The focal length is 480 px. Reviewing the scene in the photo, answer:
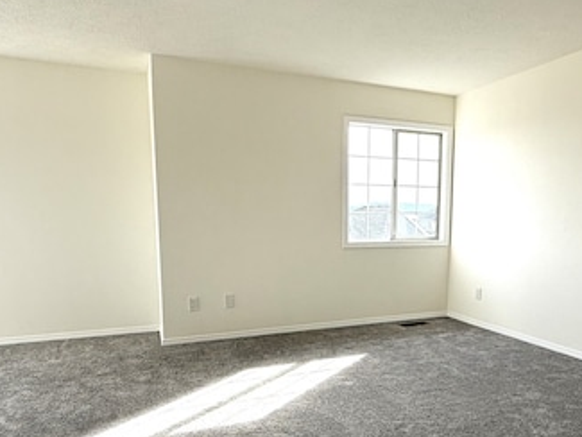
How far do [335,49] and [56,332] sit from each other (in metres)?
3.61

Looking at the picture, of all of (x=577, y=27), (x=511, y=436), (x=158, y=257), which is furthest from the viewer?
(x=158, y=257)

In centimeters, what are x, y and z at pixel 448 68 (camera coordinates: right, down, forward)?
(145, -133, 438)

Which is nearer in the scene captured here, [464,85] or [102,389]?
[102,389]

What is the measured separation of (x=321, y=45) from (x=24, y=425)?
10.8 feet

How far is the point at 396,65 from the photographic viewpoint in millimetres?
4356

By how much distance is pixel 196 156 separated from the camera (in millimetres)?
4513

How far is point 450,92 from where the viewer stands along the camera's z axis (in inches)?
207

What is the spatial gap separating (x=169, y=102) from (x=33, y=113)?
4.12 feet

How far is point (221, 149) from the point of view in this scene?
459cm

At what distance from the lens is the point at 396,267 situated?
517 centimetres

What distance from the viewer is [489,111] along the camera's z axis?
4.82 metres

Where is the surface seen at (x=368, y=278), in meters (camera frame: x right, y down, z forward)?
(0.85, 0.67, 5.07)

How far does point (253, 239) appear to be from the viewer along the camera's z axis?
469 centimetres

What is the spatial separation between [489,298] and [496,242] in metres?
0.58

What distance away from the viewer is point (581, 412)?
2.62 metres

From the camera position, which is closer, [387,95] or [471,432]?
[471,432]

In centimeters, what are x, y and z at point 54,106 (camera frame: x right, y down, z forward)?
(-207, -95, 475)

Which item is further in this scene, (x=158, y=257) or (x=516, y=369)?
(x=158, y=257)

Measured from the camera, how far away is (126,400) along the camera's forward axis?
10.4 feet

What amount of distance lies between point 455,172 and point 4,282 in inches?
181

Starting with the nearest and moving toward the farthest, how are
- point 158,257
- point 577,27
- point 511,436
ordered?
point 511,436 < point 577,27 < point 158,257

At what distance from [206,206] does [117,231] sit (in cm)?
102
